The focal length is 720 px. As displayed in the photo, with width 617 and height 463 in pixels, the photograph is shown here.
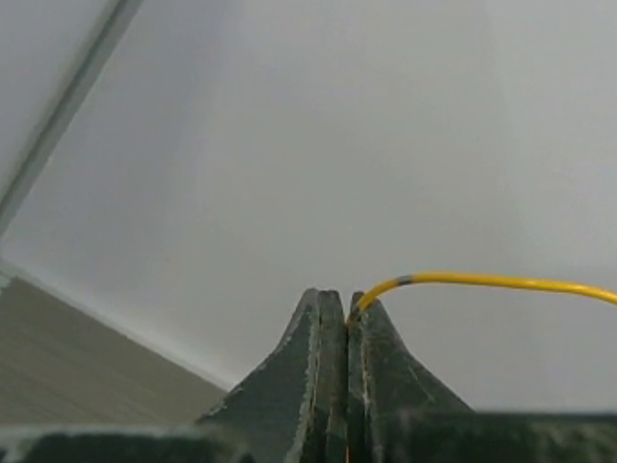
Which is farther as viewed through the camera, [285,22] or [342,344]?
[285,22]

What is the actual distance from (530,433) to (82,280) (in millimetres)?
1014

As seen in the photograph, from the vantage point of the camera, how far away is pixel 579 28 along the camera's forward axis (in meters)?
0.846

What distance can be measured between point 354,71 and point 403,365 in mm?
807

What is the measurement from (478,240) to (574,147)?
0.178 m

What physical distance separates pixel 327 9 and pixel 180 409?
1.771ft

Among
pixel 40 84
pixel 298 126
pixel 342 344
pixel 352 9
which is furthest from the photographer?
pixel 298 126

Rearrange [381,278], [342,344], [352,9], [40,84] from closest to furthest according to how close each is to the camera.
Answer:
[342,344] → [40,84] → [352,9] → [381,278]

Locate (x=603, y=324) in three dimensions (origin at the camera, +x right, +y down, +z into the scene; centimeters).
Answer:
(43.6, 13.7, 102.4)

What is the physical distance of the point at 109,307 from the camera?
1009 millimetres

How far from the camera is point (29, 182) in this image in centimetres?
93.0

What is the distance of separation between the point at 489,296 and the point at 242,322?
353mm

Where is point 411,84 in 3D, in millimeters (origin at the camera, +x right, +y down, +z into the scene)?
(129, -184, 882)

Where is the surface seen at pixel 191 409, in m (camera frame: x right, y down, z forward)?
(-0.154, 0.236, 0.960)

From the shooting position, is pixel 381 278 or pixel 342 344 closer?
pixel 342 344

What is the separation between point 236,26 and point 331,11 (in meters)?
0.114

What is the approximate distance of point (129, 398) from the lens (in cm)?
90.6

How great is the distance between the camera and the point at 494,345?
40.94 inches

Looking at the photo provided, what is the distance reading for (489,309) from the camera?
3.326ft

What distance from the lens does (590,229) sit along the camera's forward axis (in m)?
0.961

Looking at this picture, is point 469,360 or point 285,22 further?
point 469,360

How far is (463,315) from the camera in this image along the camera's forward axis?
1.018m

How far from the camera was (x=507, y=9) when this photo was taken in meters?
0.841
